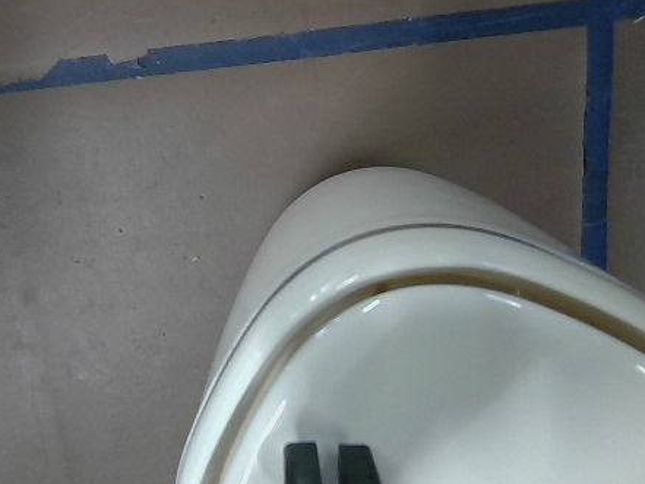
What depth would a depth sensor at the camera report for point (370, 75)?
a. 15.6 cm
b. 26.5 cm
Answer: b
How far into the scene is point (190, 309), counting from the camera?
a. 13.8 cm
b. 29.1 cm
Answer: b
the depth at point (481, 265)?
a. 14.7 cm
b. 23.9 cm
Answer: a
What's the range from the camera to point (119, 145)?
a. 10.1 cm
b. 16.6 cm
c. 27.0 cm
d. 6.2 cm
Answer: c
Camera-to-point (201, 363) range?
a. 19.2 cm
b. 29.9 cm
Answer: b
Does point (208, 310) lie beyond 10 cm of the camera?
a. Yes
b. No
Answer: a
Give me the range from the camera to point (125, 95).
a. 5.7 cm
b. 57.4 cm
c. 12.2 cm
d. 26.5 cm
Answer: d
